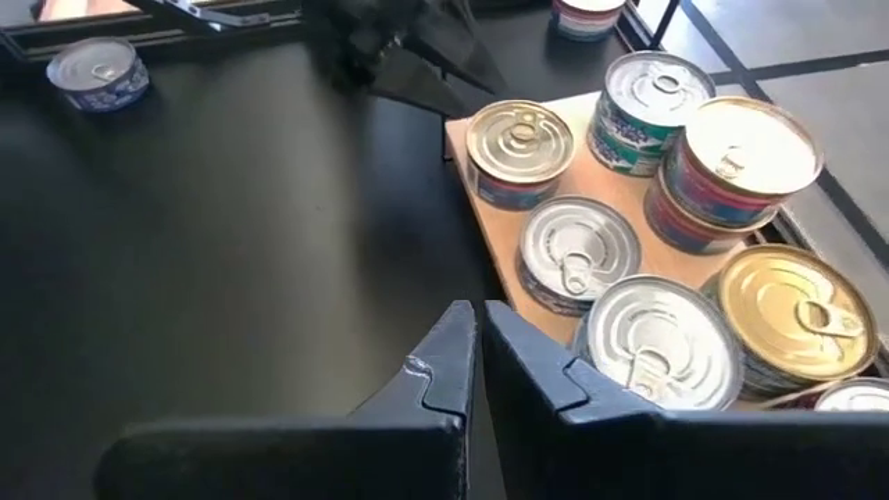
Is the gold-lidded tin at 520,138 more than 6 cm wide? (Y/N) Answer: Y
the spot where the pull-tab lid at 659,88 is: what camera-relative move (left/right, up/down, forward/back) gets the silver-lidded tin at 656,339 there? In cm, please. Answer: 5.1 cm to the right, 17.9 cm up, 10.2 cm forward
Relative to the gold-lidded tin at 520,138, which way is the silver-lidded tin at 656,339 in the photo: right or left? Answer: right
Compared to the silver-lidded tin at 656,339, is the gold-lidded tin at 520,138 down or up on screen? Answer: up
